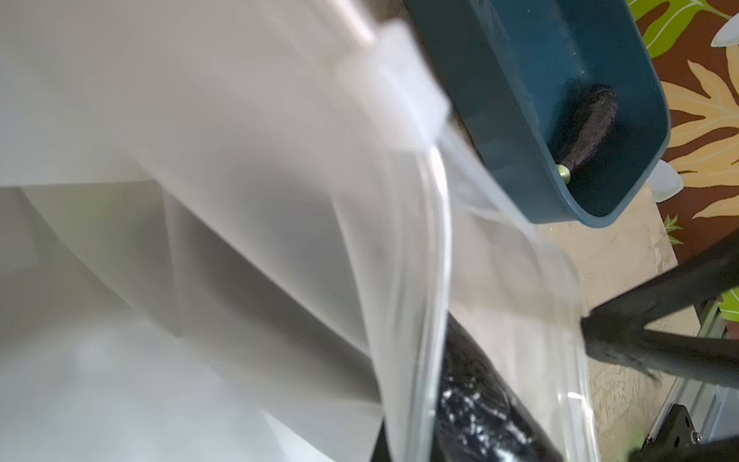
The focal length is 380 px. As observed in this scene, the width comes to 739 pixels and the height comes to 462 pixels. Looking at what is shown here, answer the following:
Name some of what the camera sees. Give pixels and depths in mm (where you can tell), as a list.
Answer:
- white zipper slider (402,69)
- blue bin (458,52)
- eggplant (495,436): 100 mm

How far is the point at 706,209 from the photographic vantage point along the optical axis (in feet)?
1.587

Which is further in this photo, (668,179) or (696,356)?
(668,179)

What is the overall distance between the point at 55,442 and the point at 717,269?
24.3 cm

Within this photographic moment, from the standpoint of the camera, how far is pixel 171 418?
0.190 m

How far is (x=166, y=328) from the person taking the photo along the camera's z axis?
19.2cm

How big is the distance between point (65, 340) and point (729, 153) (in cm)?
66.7

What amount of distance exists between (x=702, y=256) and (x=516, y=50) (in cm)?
32.6

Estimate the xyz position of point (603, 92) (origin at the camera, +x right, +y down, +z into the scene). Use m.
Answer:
(0.249, -0.138, 0.368)

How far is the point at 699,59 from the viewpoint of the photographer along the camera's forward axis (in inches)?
16.94

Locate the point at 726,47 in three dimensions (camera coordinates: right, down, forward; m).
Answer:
(0.440, -0.211, 0.405)

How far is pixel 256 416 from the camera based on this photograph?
0.206 metres

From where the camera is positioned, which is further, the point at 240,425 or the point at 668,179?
the point at 668,179

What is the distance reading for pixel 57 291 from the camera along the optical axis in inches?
6.99

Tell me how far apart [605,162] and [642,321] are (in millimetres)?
311

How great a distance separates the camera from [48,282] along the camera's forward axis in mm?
176

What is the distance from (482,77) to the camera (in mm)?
263

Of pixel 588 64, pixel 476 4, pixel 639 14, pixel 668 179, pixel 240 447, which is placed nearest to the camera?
pixel 240 447
